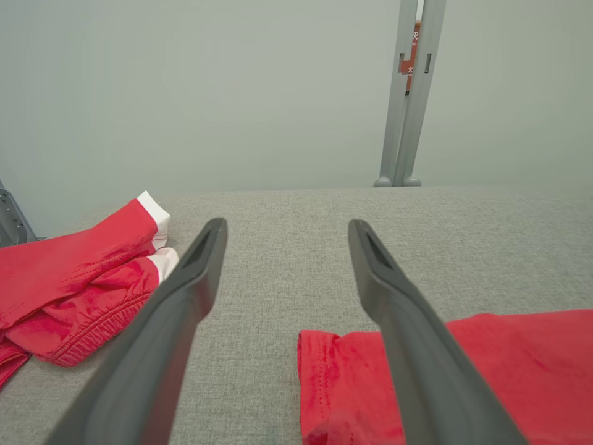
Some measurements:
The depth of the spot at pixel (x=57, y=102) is 0.616m.
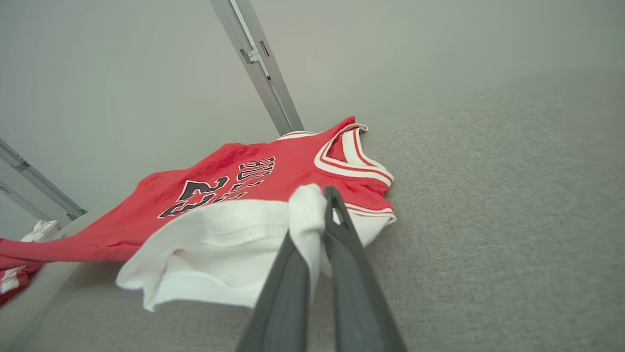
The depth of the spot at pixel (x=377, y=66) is 0.575m.
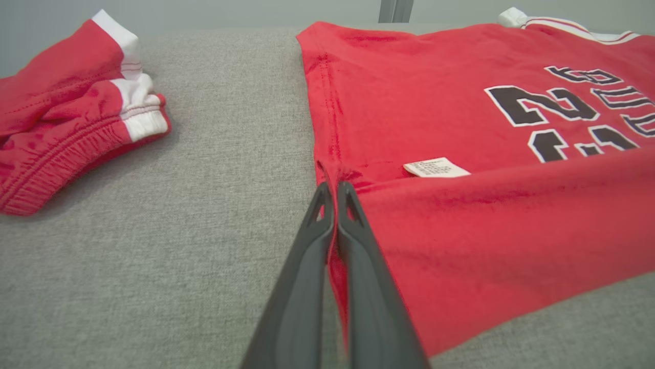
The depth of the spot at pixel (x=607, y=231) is 0.127m.
